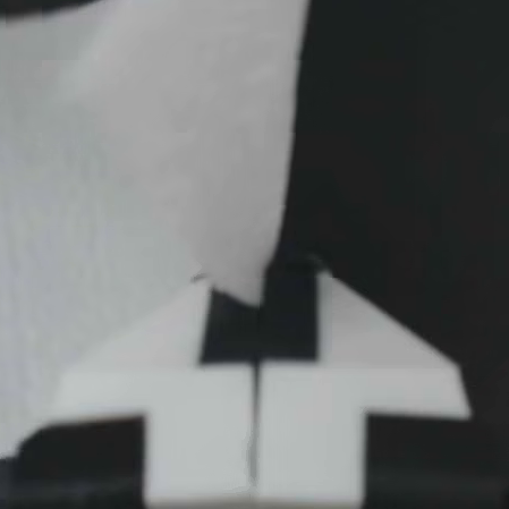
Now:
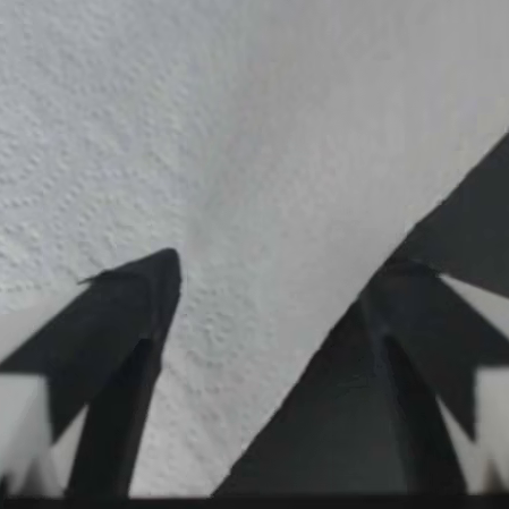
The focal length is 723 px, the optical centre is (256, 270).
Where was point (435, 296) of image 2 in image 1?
on the gripper
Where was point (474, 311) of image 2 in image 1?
on the gripper
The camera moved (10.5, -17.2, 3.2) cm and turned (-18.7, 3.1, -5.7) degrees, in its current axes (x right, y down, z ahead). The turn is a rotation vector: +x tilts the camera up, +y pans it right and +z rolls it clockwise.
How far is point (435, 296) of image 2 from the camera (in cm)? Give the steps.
Match in image 1: it moves with the camera, so can't triangulate
Estimated depth ≈ 9.1 cm
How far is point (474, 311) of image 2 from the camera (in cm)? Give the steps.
Match in image 1: it moves with the camera, so can't triangulate
Estimated depth ≈ 8.3 cm
